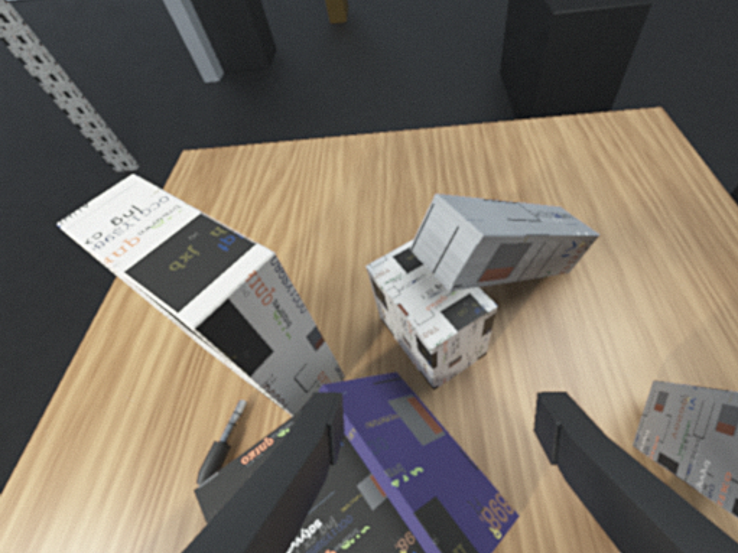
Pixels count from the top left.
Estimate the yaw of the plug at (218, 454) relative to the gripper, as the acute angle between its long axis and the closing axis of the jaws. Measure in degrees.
76
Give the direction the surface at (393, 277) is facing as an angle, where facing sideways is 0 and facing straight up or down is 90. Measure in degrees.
90
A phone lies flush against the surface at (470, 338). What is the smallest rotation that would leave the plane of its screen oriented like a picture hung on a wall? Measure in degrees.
0
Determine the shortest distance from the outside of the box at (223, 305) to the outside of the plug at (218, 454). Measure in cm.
1
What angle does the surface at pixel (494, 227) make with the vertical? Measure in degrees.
57
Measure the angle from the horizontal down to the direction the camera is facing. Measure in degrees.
51
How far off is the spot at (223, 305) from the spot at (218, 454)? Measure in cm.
15
